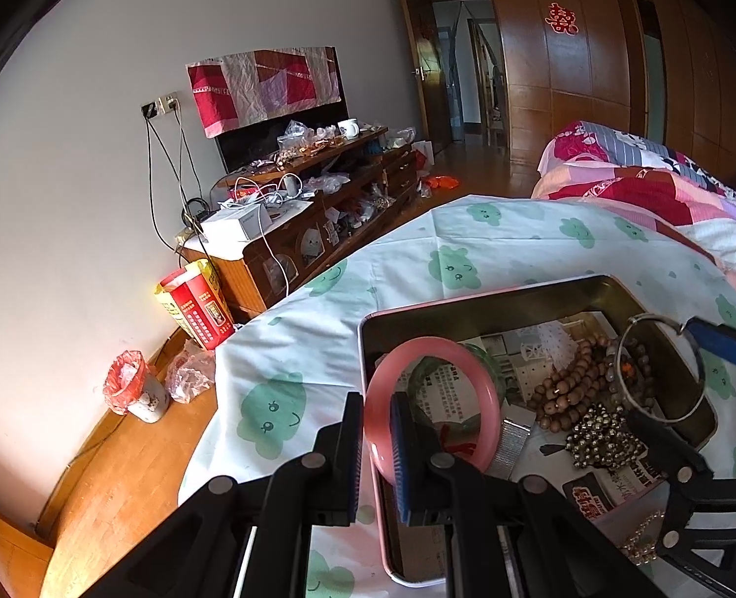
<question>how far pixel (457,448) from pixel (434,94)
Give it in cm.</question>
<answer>352.5</answer>
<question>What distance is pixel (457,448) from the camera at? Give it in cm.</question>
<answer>13.9</answer>
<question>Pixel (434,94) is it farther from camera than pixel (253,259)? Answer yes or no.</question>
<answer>Yes.</answer>
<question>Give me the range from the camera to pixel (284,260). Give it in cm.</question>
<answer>107.7</answer>
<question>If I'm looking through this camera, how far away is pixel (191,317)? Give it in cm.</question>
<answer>100.7</answer>
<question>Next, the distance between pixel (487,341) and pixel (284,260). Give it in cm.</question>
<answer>97.1</answer>
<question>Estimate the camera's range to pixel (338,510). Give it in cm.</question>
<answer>6.0</answer>
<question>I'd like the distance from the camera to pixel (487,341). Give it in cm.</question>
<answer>20.4</answer>
